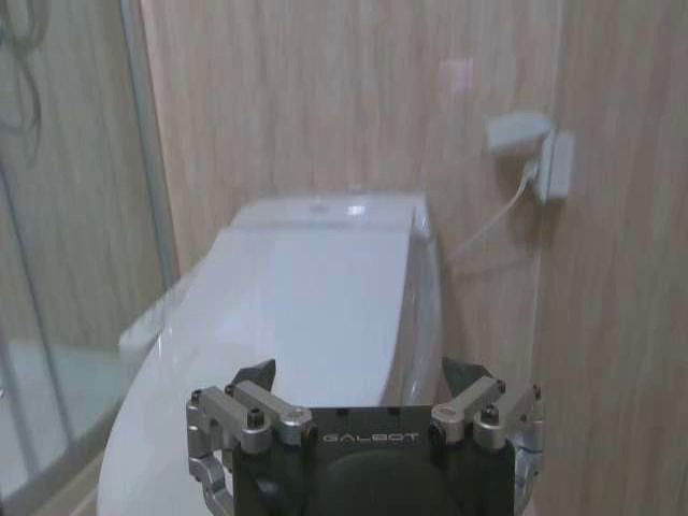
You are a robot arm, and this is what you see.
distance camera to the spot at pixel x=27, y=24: 768 mm
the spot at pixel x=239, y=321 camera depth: 553 mm
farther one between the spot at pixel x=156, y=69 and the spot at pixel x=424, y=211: the spot at pixel x=156, y=69
